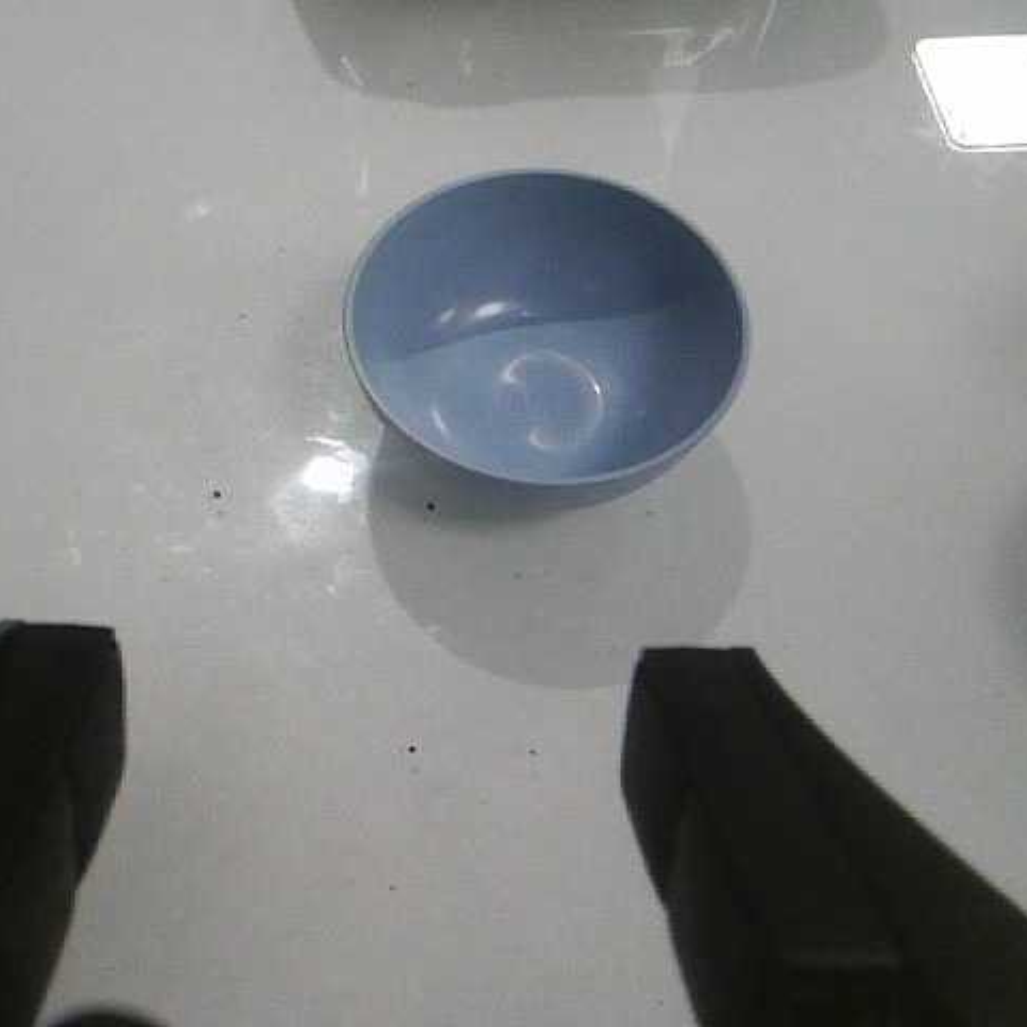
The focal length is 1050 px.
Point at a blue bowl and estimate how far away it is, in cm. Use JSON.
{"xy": [544, 326], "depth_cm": 41.5}
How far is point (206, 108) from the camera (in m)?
0.491
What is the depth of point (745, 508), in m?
0.376
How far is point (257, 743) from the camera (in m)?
0.336
